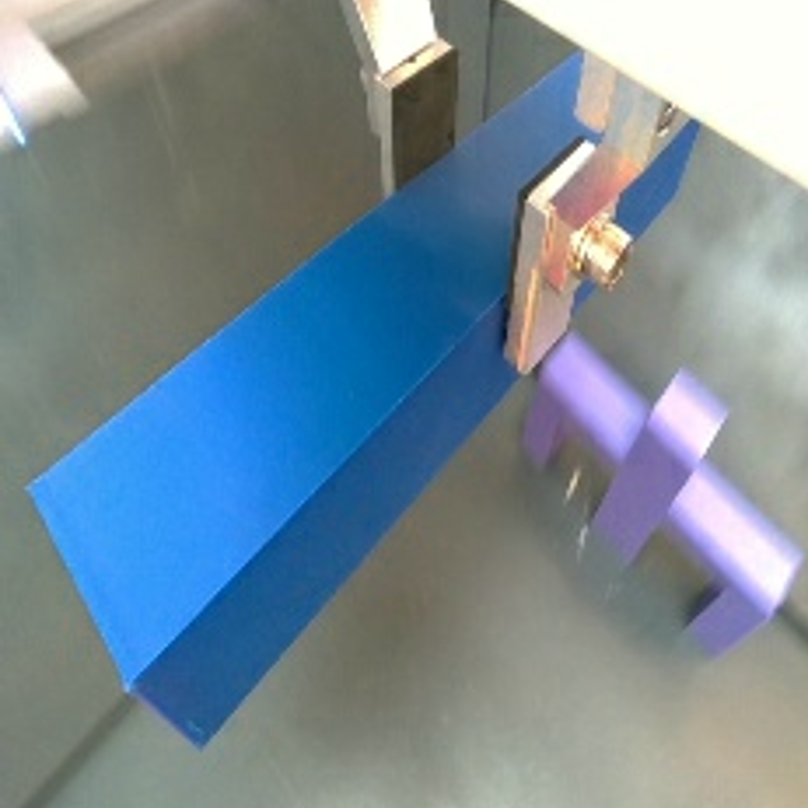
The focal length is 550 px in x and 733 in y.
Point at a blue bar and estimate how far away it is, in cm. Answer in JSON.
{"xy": [204, 526], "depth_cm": 10.8}
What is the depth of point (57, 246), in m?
0.263
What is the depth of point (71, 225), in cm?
26.5
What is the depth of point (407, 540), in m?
0.348
